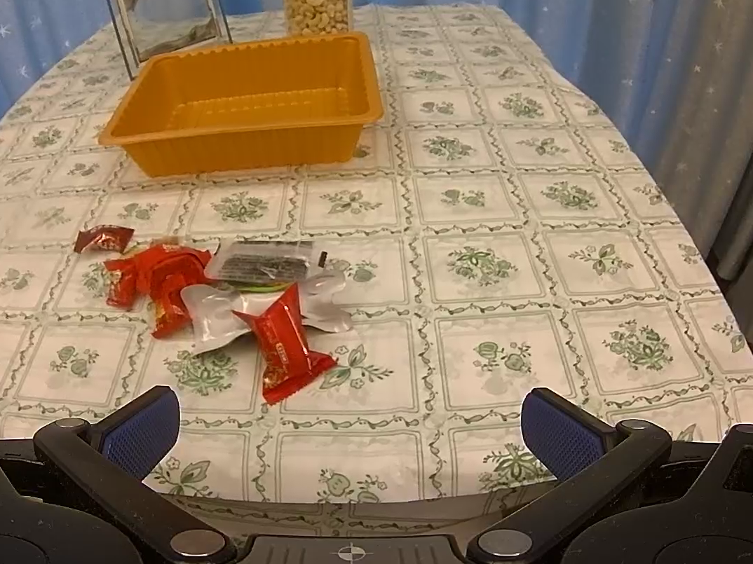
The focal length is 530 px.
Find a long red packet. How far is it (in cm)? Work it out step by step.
Position in the image: (285, 342)
Edge pixels: (266, 308), (303, 387)
Apparent size = sqrt((303 - 266)^2 + (387 - 308)^2) = 87 px
Real size ≈ 5.6 cm
Distance from the camera = focal length * real size / apparent size = 530 * 5.6 / 87 = 34.1 cm
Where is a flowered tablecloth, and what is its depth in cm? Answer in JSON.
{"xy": [527, 202], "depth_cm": 45.1}
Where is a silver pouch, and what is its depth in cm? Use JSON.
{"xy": [226, 314], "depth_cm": 35.5}
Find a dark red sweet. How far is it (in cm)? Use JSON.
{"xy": [103, 239], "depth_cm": 42.5}
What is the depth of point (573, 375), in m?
0.318
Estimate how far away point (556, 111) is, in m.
0.575
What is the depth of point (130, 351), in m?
0.354
